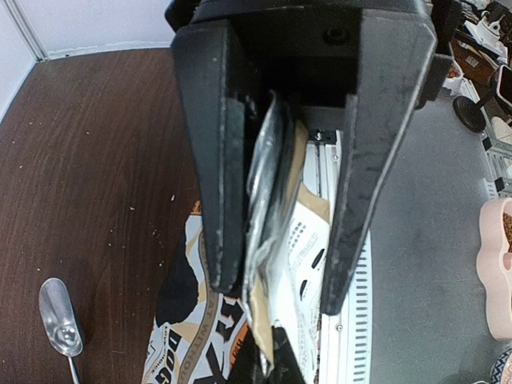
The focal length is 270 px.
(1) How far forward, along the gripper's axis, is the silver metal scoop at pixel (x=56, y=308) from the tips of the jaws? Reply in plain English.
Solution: Moving straight along its axis, the tool tip reaches the level of the silver metal scoop at pixel (x=56, y=308) after 0.125 metres.
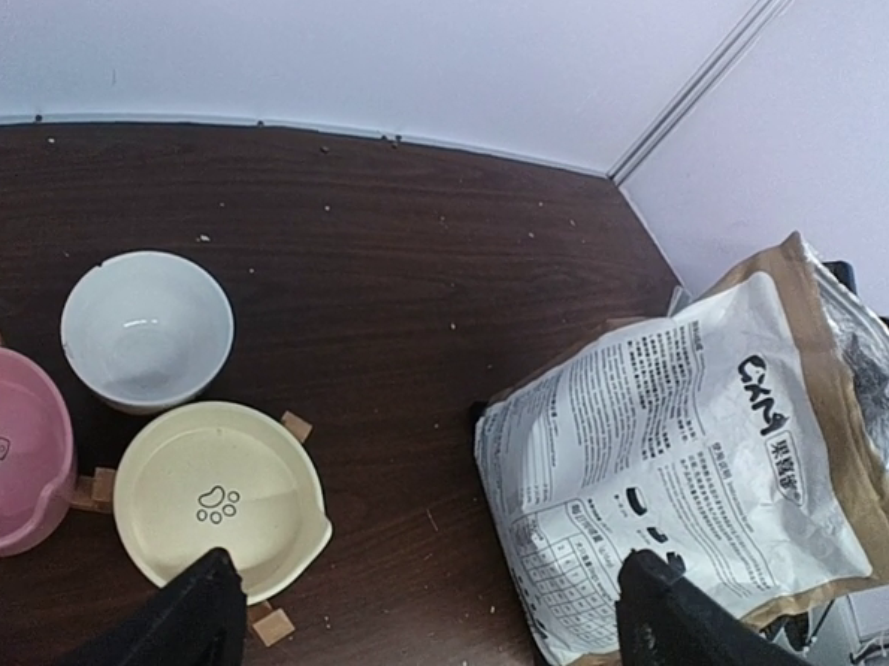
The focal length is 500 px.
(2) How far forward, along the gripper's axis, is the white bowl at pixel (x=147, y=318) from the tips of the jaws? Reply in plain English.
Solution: Moving straight along its axis, the tool tip reaches the level of the white bowl at pixel (x=147, y=318) after 0.233 metres.
